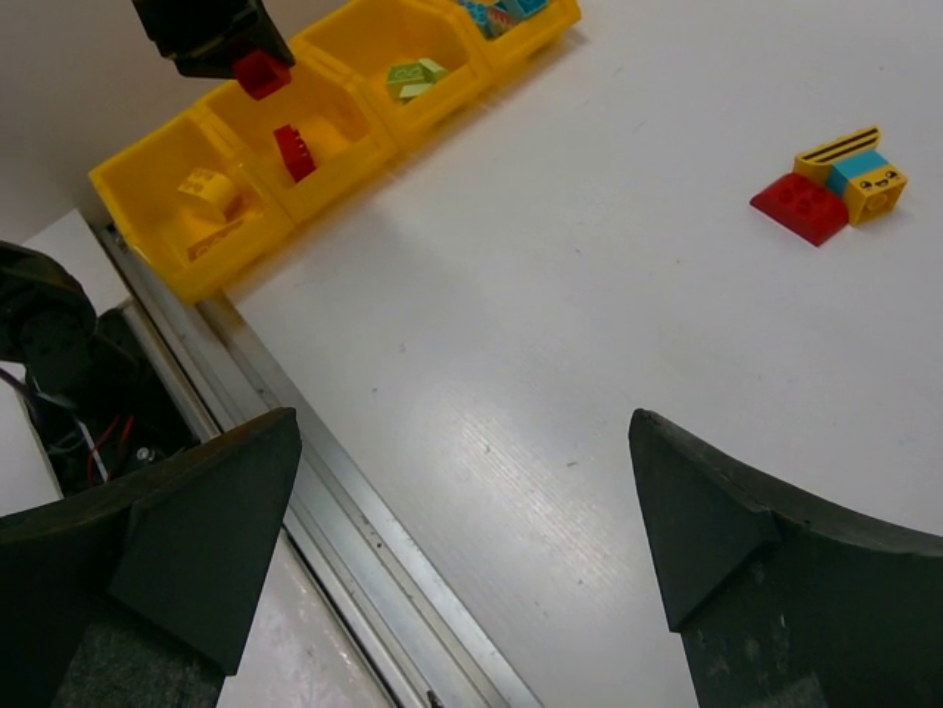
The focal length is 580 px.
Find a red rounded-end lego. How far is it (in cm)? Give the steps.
Pixel: (793, 199)
Opposite edges: (771, 185), (840, 229)
Span in the image = √((840 - 771)² + (229 - 185)²) = 82 px
Real span ≈ 5.9 cm
Distance from the camera = focal length × real span / span in the image = 580 × 5.9 / 82 = 41.7 cm
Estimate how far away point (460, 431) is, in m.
0.410
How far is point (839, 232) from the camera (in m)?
0.423
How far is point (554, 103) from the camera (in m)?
0.570
